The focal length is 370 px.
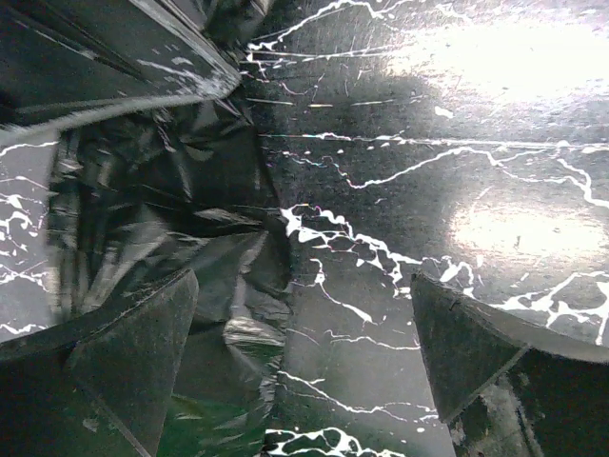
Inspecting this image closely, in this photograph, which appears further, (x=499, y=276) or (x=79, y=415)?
(x=499, y=276)

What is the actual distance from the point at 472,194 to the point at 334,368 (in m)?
0.134

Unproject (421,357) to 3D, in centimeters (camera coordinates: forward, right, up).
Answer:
(21.9, 6.8, -7.4)

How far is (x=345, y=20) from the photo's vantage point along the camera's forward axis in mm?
170

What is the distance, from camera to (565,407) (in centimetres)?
6.1

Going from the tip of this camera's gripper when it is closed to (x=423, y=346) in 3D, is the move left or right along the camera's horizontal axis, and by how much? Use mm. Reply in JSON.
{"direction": "right", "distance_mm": 44}

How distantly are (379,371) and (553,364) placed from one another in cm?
17.6

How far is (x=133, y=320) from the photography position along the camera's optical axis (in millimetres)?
96

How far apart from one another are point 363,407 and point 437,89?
195 millimetres

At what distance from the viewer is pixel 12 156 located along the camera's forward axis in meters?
0.239

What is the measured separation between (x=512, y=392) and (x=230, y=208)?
0.150 meters

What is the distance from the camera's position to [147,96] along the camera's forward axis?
129mm

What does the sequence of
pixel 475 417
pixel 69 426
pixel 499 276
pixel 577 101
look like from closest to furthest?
pixel 69 426
pixel 475 417
pixel 577 101
pixel 499 276

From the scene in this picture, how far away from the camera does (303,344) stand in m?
0.234

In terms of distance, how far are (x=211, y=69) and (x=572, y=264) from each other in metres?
0.189

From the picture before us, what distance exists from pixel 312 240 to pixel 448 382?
0.376 feet

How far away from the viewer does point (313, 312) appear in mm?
225

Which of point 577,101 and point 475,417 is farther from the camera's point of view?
point 577,101

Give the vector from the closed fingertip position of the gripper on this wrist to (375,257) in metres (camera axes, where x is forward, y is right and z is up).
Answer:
(0.056, 0.040, 0.005)

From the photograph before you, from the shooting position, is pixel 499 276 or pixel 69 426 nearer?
pixel 69 426

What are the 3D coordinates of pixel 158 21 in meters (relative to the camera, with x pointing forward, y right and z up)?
(0.111, -0.045, 0.064)

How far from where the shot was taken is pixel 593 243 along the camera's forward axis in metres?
0.177

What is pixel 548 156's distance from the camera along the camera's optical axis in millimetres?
170

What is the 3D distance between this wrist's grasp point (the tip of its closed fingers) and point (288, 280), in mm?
72

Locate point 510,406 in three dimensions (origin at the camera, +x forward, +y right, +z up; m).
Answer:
(0.077, 0.043, -0.037)

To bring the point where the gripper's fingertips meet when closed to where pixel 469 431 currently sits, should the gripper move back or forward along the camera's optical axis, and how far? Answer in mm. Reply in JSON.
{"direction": "back", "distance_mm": 53}

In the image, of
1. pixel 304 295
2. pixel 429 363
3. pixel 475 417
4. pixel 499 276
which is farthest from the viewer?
pixel 304 295
